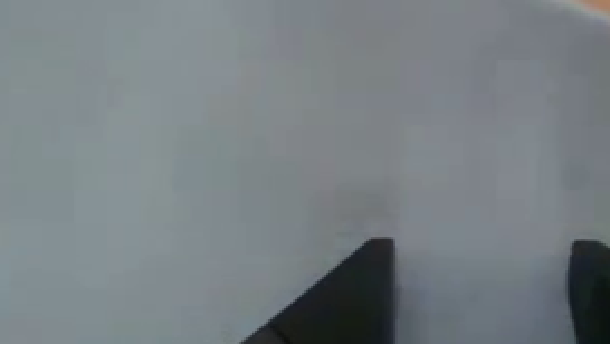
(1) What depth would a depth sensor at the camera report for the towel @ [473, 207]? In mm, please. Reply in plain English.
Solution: Along the camera's viewing axis, the towel @ [473, 207] is 115 mm out.
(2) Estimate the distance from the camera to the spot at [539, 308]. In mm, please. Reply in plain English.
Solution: Looking through the camera, the spot at [539, 308] is about 108 mm away.
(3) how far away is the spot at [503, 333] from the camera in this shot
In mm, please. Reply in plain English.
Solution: From the viewpoint of this photo, the spot at [503, 333] is 109 mm away.
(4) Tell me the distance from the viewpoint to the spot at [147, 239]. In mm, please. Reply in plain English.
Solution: The range from the camera to the spot at [147, 239] is 124 mm.
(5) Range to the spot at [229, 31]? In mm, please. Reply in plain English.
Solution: The distance between the lens and the spot at [229, 31] is 132 mm.
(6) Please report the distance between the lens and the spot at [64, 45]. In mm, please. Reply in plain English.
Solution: From the viewpoint of this photo, the spot at [64, 45] is 137 mm away.
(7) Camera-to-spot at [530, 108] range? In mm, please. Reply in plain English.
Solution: The estimated depth of the spot at [530, 108] from the camera is 118 mm.
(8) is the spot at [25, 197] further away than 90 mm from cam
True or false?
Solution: True.
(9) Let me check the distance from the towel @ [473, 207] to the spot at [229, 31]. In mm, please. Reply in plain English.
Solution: A straight line from the towel @ [473, 207] to the spot at [229, 31] would be 58 mm long.
